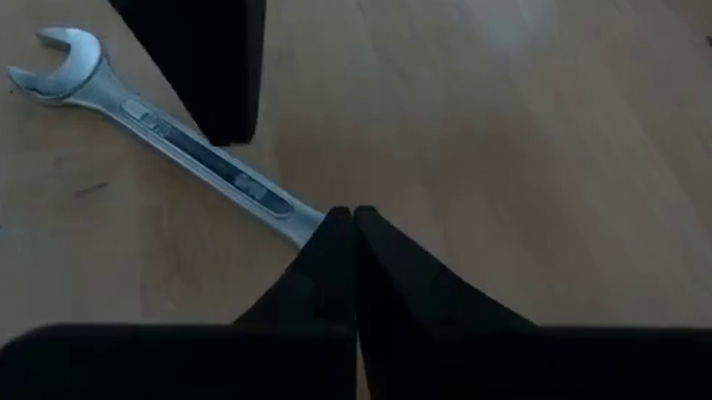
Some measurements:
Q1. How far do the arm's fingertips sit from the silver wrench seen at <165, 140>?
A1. 66 mm.

